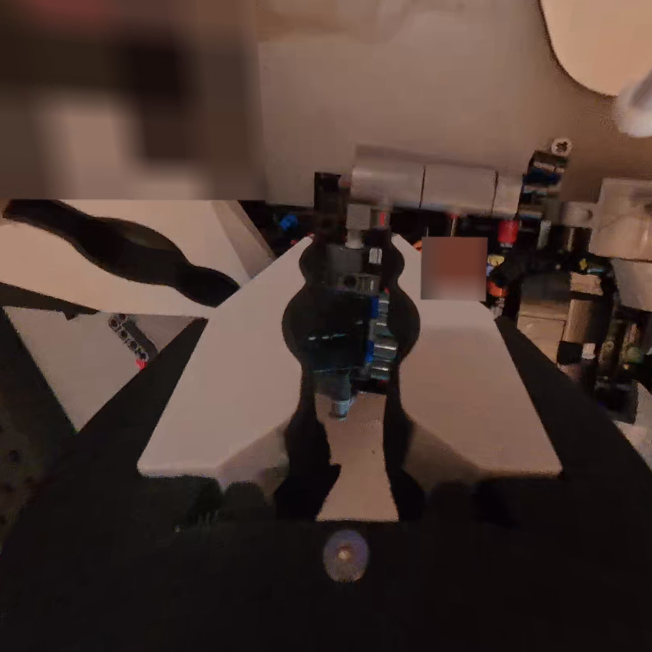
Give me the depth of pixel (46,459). Depth: 10.9 inches.
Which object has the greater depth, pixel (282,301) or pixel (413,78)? My answer is pixel (413,78).
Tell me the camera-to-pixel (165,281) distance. I'd say 5.3 inches.
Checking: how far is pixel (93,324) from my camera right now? Estimated at 9.7 inches.
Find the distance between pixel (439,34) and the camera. 5.7 inches or so.
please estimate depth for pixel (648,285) Estimated at 4.6 inches.
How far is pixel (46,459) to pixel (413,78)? Around 12.1 inches.
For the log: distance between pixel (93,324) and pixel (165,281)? It's about 5.6 inches.
